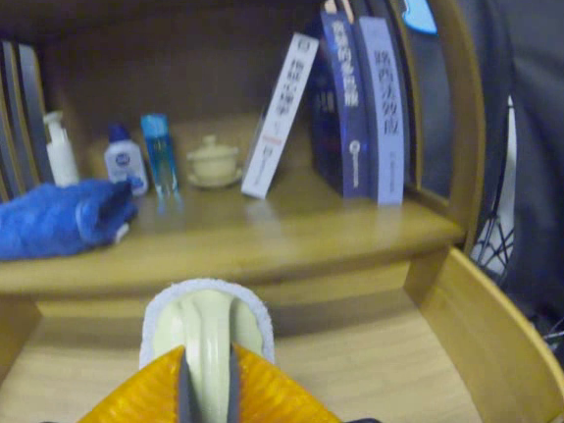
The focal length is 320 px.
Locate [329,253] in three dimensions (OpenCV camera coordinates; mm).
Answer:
(41, 40, 271)

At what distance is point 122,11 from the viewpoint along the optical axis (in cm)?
37.5

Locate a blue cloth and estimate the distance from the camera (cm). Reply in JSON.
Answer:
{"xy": [55, 220], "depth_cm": 25.8}

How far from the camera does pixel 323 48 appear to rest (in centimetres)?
35.0

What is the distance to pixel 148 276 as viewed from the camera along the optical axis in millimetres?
241

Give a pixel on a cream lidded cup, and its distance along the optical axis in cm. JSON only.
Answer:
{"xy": [214, 160], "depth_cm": 44.9}

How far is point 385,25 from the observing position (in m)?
0.29

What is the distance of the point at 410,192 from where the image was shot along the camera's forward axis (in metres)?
0.38

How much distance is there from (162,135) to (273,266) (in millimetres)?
303

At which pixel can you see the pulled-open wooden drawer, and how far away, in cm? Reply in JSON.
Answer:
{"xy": [457, 352], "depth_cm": 26.2}

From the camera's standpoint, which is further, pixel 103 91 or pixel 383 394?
pixel 103 91

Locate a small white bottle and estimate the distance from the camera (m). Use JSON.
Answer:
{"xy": [126, 158], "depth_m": 0.449}

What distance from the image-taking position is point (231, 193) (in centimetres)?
44.9

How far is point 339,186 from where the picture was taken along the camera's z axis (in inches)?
16.27

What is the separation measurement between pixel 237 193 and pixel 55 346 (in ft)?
1.10

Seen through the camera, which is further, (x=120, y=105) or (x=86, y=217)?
(x=120, y=105)

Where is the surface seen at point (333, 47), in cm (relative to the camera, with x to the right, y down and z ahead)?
(7.1, -21.8, 33.0)

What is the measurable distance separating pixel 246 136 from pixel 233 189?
5.46 inches

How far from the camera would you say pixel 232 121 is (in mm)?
534

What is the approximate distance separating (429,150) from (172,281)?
689 millimetres

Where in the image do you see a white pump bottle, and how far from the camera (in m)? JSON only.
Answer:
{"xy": [60, 148], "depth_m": 0.400}

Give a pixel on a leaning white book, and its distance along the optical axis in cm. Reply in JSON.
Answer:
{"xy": [279, 115], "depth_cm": 38.5}
